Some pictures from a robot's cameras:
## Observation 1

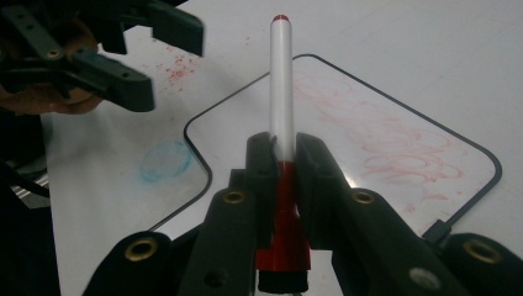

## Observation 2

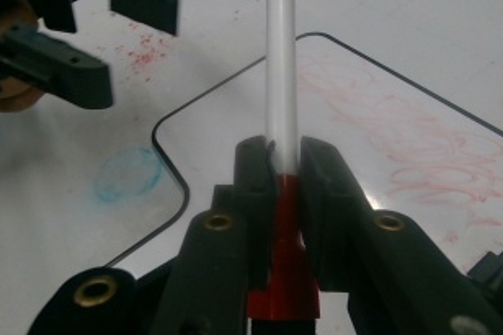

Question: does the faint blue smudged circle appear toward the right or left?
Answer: left

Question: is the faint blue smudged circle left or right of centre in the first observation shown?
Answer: left

